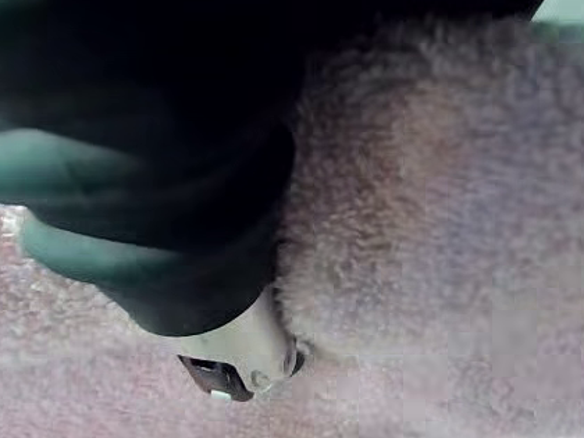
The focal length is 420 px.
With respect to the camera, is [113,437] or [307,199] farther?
[113,437]

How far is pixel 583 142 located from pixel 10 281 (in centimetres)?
11.5

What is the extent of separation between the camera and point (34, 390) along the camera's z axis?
4.50 inches

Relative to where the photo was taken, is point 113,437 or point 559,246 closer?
point 559,246

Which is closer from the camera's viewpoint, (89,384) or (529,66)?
(529,66)

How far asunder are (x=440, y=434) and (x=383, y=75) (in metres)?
0.101

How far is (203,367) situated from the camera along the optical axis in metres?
0.077

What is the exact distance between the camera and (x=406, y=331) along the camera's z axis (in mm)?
97

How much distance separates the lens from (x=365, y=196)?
0.085 metres

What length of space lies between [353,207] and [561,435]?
96 millimetres

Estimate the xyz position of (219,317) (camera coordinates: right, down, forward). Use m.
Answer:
(-0.012, 0.016, 0.068)

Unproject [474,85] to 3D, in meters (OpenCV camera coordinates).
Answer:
(0.035, -0.025, 0.082)

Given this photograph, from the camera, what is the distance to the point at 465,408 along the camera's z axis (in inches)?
4.40

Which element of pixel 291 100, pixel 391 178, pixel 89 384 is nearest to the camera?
pixel 291 100

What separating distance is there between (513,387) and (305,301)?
6.9 cm

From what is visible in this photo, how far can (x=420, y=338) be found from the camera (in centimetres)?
10.0

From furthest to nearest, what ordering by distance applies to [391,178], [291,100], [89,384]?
[89,384] → [391,178] → [291,100]

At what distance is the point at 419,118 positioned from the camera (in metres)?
0.084

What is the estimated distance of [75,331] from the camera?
9.2 centimetres

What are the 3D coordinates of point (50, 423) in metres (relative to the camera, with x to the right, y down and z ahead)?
(-0.071, 0.060, 0.121)

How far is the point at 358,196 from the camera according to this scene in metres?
0.084

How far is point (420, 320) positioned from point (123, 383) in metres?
0.083
